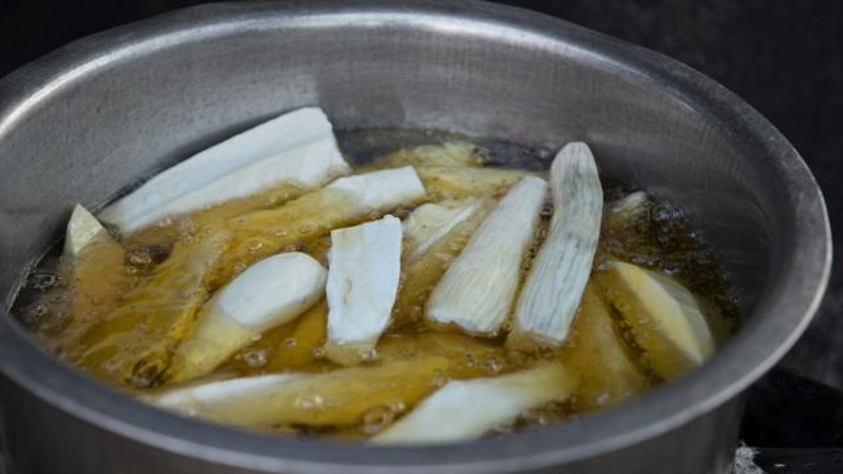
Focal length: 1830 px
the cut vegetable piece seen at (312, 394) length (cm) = 12.6
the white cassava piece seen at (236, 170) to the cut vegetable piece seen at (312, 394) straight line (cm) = 17.1
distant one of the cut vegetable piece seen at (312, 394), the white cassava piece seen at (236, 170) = white cassava piece
